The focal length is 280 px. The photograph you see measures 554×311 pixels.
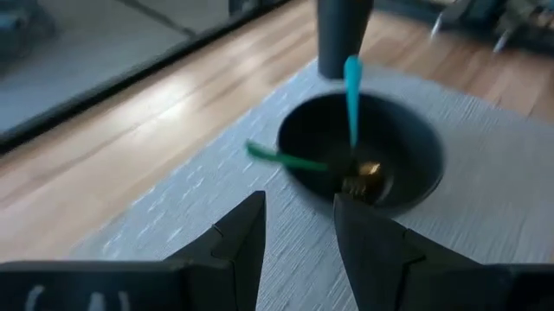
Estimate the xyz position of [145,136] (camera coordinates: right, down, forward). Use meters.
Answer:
(-0.185, -0.029, 0.386)

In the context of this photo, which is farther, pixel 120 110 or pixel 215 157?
pixel 120 110

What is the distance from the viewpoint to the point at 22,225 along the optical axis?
12.08 inches

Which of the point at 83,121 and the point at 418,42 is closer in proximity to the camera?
the point at 83,121

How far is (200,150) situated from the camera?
1.194ft

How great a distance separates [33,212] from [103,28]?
2.90m

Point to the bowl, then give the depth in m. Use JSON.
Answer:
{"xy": [415, 164], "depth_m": 0.279}

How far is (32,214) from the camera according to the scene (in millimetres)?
315

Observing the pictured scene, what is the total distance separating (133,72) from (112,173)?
0.666 ft

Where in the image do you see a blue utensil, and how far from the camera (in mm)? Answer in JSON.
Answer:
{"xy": [352, 95], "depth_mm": 298}

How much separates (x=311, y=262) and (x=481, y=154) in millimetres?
249

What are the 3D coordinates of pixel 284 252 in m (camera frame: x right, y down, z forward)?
(0.005, 0.092, 0.273)

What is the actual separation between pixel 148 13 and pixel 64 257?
3.08 meters

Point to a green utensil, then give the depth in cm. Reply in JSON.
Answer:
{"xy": [281, 159], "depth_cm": 24.3}

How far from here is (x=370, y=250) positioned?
75 millimetres

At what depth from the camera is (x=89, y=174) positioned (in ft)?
1.14

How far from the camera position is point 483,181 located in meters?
0.31

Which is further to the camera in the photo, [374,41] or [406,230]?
[374,41]

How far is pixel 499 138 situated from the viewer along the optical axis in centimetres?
35.2

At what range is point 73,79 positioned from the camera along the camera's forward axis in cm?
203.5
